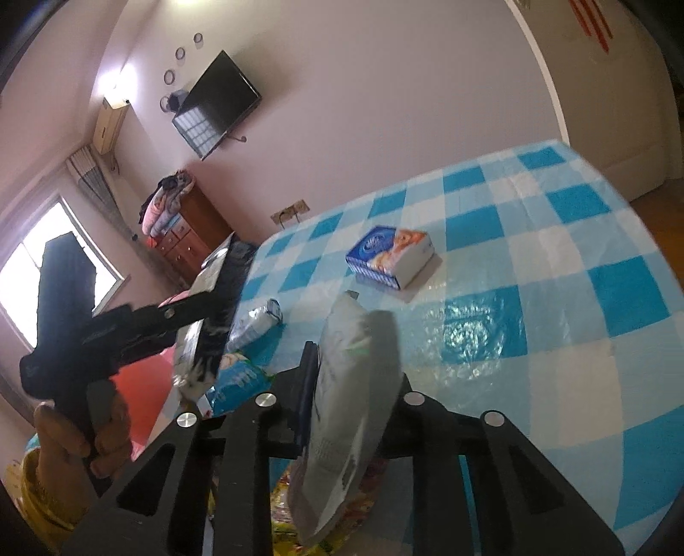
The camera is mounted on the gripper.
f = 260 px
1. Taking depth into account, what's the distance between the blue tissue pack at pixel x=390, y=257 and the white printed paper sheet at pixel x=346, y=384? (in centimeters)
16.0
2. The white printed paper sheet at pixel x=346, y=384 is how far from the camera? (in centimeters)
7.4
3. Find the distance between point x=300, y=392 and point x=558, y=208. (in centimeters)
25.4
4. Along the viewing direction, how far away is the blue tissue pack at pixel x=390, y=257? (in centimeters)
22.1
